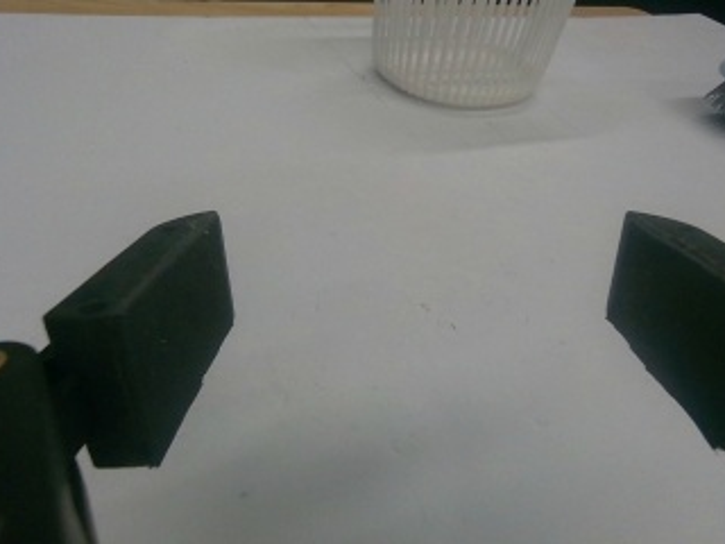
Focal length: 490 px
Say how far point x=109, y=429 is from the basket at x=472, y=51. Roughly is fine. Tell me briefly.
Roughly 12 inches in a straight line.
I want to know how far point x=427, y=375 is from the camera. Roughly is fine. Answer in a sentence.
It's about 7 inches away.
What's the range from the camera to the basket at x=472, y=51? Roughly is fine. Tell me briefly.
Roughly 12 inches.
Estimate depth: point x=109, y=429. Roughly is fine. Tell me briefly.
Maybe 3 inches.
